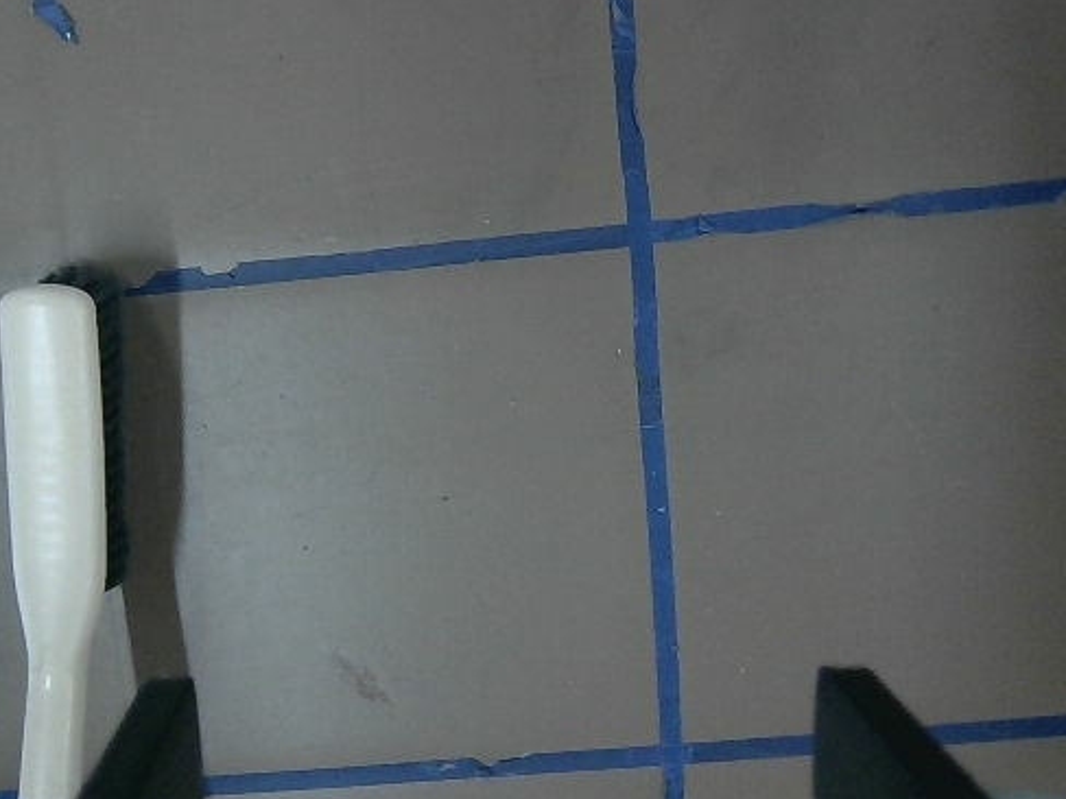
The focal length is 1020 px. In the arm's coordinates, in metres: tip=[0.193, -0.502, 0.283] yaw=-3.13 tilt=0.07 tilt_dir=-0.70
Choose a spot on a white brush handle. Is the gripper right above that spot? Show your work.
White brush handle: pixel (53, 409)
Going straight down, the gripper lands at: (488, 419)
Gap right in the image ≈ -0.171 m
Gap up in the image ≈ 0.016 m
Image right, in the arm's axes = (cos(yaw), sin(yaw)) = (cos(-3.13), sin(-3.13)) = (-1.000, -0.012)
Image up, in the arm's axes = (-sin(yaw), cos(yaw)) = (0.012, -1.000)
Move = gap right · image right + gap up · image up = -0.171 · (-1.000, -0.012) + 0.016 · (0.012, -1.000) = (0.171, -0.014) m
Goal = tip + move = (0.193, -0.502) + (0.171, -0.014) = (0.364, -0.516) m
Length of the move = √(0.171² + (-0.014)²) = 0.172 m
Lined up (within 0.02 m)? 0.172 ≥ 0.02, so no
